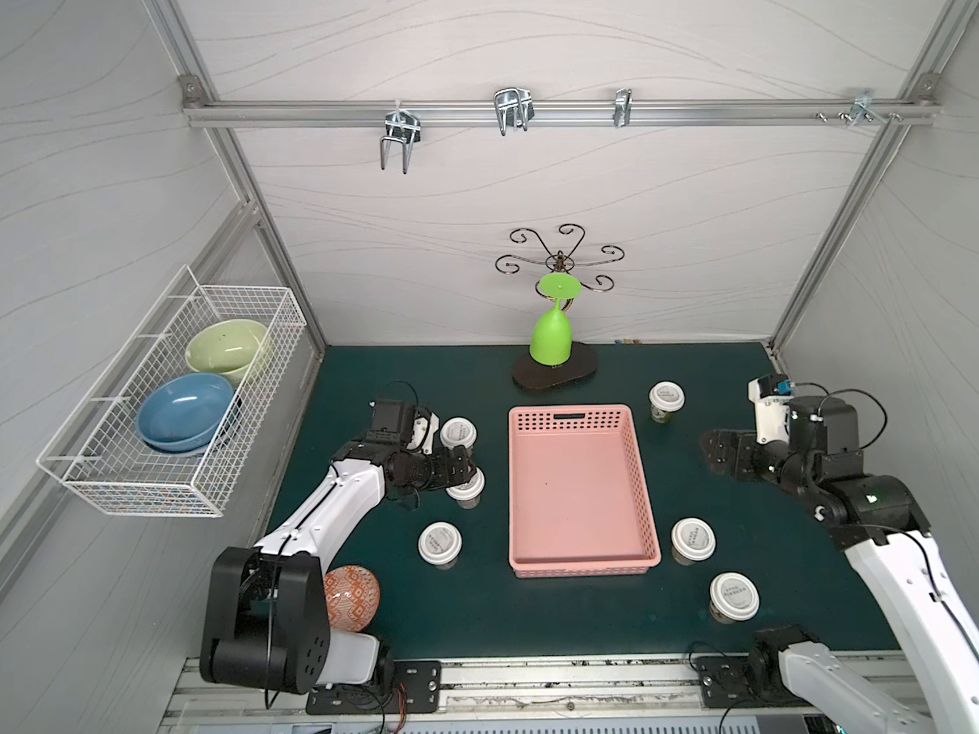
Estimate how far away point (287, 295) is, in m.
0.77
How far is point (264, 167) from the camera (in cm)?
91.8
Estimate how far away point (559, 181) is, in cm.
94.2
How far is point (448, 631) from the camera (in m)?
0.83
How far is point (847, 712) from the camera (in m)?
0.54
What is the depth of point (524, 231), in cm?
98.5
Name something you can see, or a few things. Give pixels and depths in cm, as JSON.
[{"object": "blue bowl", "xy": [183, 414], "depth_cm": 66.4}, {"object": "single metal hook", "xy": [622, 112], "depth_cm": 79.7}, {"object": "aluminium top rail", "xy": [196, 112], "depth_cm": 78.6}, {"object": "aluminium base rail", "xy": [467, 685], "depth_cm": 76.3}, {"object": "metal hook", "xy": [862, 105], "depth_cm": 78.2}, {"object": "dark oval stand base", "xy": [529, 375], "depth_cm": 117.0}]
